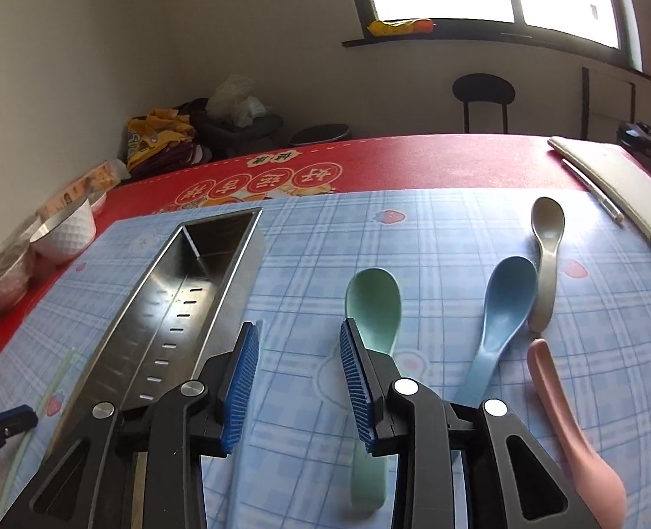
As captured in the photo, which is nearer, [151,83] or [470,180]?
[470,180]

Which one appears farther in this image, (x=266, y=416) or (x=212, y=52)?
(x=212, y=52)

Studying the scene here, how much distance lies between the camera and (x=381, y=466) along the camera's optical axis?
0.11m

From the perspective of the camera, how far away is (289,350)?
7.56 inches

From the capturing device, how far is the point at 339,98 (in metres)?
1.07

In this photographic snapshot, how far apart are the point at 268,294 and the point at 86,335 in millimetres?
210

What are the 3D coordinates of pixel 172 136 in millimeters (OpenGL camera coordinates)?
(-493, 424, -829)

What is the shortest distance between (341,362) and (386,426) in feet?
0.36

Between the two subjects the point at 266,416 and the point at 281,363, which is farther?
the point at 281,363

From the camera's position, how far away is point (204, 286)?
26.1cm

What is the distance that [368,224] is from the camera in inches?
11.30

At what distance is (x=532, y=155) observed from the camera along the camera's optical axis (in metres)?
0.34

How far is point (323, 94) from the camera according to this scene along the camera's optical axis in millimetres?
1072

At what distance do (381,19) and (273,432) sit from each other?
138.3 cm

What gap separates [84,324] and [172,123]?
883 millimetres

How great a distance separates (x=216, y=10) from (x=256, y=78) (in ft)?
1.29

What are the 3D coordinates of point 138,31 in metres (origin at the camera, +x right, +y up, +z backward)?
(-0.760, 0.996, -0.793)

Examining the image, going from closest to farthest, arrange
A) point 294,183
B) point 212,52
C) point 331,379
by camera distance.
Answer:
point 331,379 < point 294,183 < point 212,52

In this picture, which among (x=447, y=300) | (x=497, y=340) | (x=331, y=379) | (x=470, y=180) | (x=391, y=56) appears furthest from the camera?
(x=391, y=56)

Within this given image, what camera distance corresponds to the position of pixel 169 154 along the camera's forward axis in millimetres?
768

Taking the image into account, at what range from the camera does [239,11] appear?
87.9 cm

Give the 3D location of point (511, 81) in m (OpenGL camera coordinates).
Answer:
(0.749, 0.702, -0.846)

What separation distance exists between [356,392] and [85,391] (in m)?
0.18
